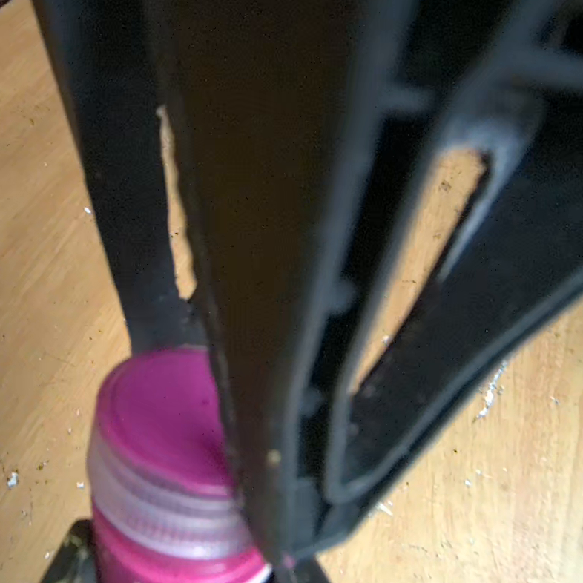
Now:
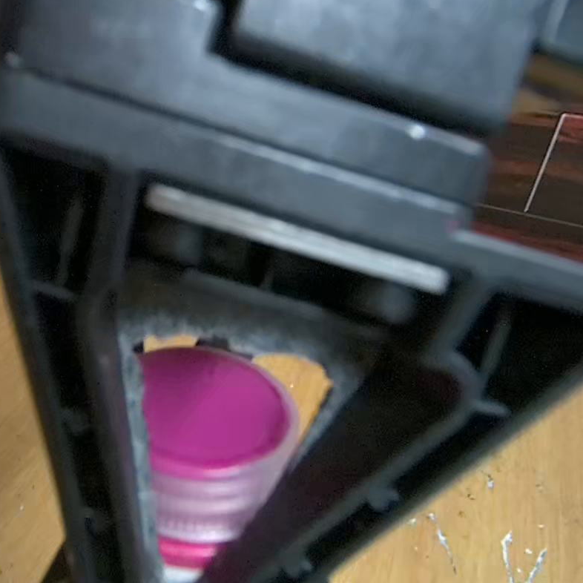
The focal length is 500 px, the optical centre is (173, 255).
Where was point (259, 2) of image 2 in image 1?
out of view
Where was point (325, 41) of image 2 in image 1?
out of view
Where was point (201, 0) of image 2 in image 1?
out of view
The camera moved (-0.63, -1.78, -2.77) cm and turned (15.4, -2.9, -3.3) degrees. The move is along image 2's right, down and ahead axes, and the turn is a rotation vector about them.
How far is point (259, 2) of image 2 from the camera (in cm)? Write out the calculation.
Match in image 1: out of view, so can't triangulate
Estimated depth ≈ 4.7 cm
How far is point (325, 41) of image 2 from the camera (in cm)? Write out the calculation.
Match in image 1: out of view, so can't triangulate
Estimated depth ≈ 4.8 cm
